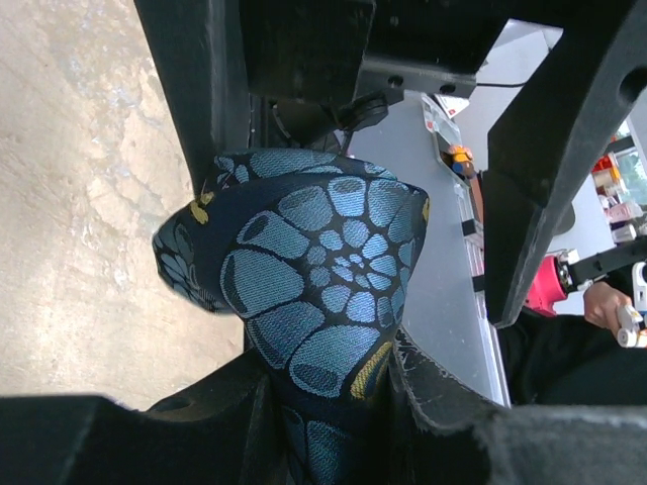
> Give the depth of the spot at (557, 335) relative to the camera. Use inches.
39.1 in
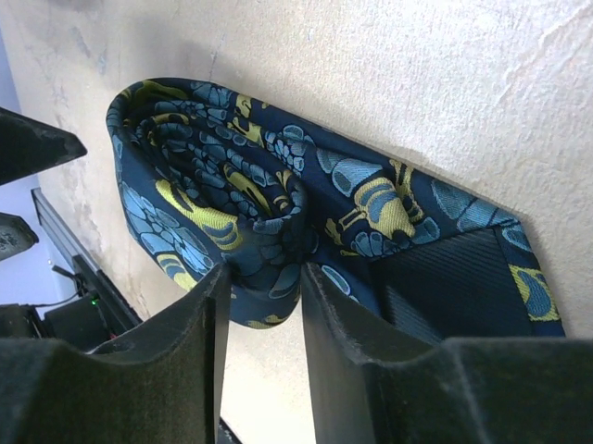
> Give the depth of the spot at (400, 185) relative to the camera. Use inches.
5.1 in
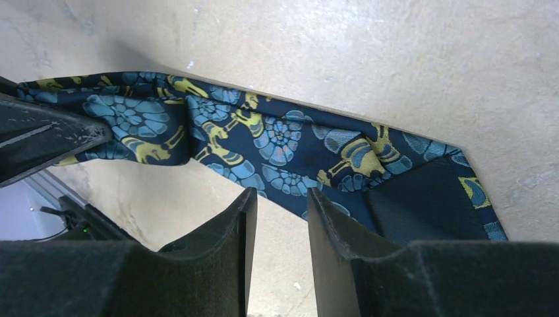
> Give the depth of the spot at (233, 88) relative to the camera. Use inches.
7.5 in
